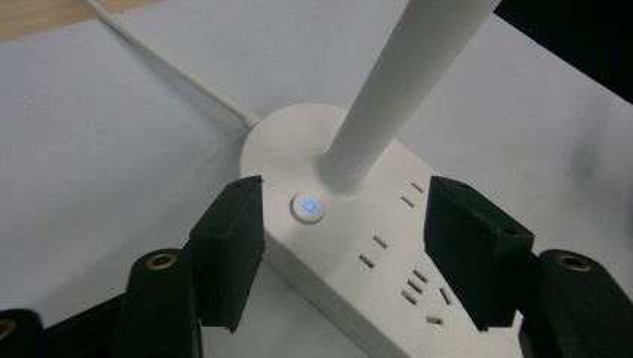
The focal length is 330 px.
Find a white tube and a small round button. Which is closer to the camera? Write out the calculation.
White tube: pixel (438, 26), depth ≈ 9.0 cm
Small round button: pixel (306, 205), depth ≈ 15.0 cm
Depths: 9.0 < 15.0
Closer: white tube
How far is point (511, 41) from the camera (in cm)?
38.6
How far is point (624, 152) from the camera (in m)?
0.33
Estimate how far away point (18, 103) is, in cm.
16.8
